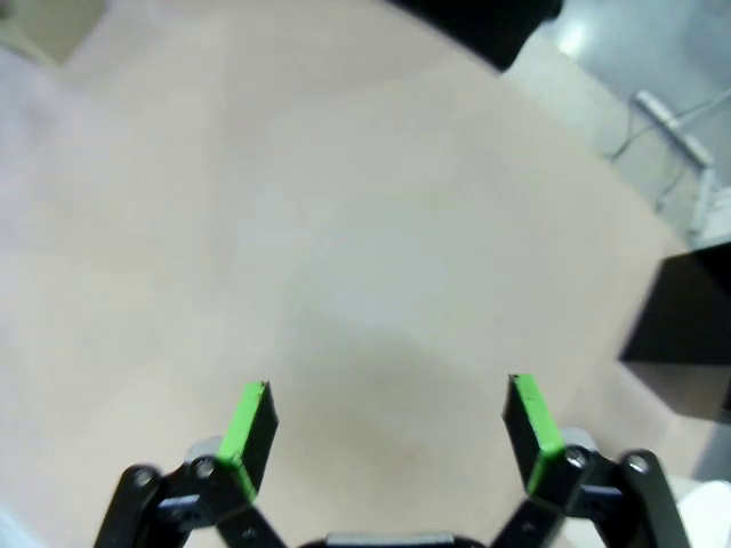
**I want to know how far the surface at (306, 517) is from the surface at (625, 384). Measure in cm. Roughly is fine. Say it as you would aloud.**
twenty-nine centimetres

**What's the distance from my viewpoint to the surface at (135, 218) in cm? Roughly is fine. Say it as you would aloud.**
twenty-nine centimetres

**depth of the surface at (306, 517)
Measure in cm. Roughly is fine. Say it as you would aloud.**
twenty-eight centimetres

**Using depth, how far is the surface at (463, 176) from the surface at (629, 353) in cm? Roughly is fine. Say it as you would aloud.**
twenty-one centimetres

